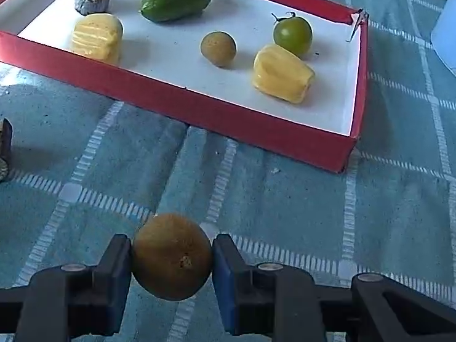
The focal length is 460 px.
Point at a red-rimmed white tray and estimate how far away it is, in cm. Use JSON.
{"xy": [241, 113], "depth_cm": 30.0}
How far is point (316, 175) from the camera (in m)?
0.31
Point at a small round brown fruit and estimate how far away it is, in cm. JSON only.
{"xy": [217, 46], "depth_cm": 36.3}
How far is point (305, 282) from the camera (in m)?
0.09
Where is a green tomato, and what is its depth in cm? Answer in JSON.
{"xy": [292, 32], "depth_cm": 38.1}
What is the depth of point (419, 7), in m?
0.52
